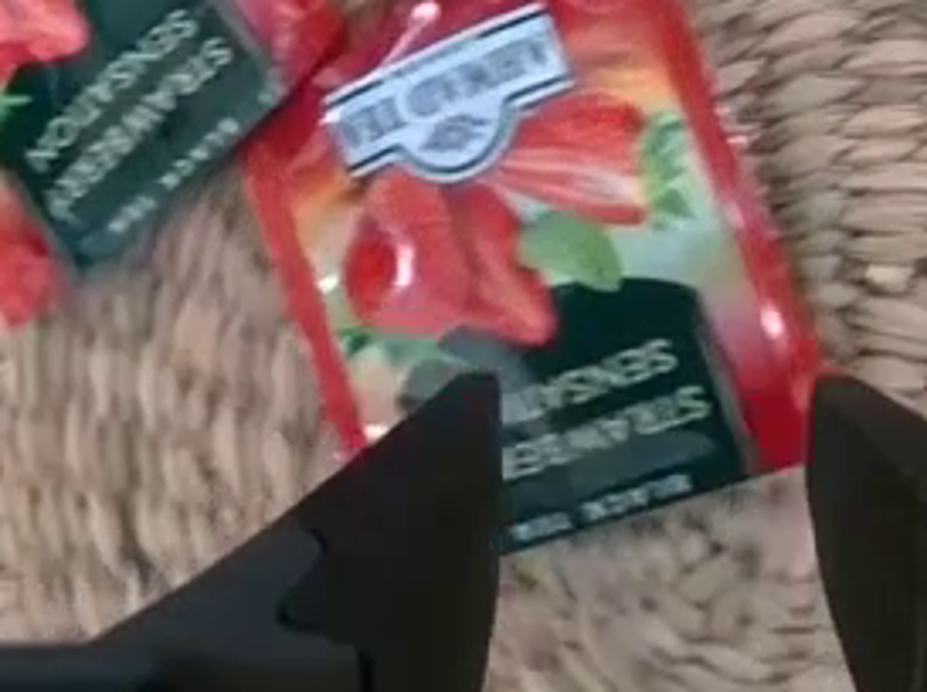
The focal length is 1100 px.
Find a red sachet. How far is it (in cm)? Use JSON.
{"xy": [517, 232], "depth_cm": 14.5}
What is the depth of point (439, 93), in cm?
14.8
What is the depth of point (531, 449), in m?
0.143
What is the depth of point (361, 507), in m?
0.077
